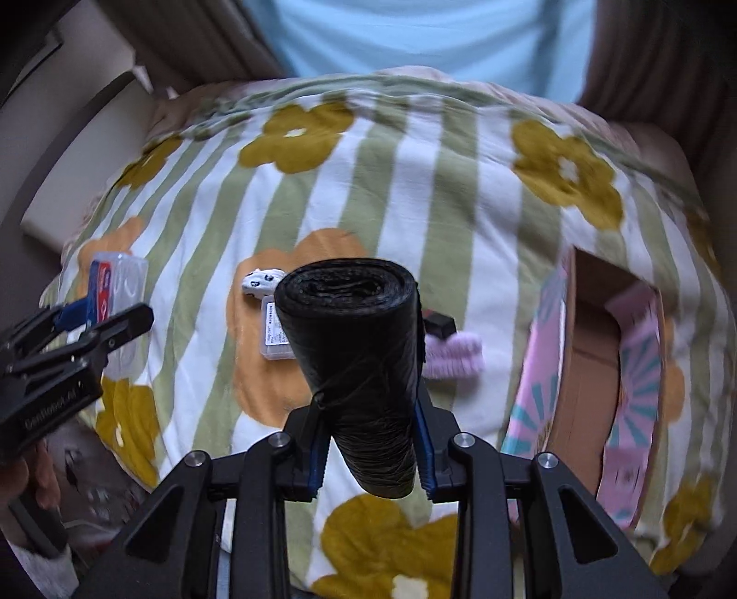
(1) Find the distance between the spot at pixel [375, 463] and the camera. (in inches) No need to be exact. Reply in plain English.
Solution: It's roughly 4 inches from the lens.
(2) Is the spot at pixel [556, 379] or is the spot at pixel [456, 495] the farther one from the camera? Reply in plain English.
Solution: It's the spot at pixel [556, 379].
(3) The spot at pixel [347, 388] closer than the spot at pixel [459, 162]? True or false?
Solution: True.
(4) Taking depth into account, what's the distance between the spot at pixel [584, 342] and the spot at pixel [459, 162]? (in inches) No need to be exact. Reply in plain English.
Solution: Roughly 13 inches in a straight line.
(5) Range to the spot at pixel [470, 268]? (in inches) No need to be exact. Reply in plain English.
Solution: Close to 15 inches.
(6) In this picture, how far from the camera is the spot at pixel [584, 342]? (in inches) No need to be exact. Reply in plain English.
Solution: Roughly 12 inches from the viewpoint.
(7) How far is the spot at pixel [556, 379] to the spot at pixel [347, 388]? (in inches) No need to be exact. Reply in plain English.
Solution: Close to 10 inches.
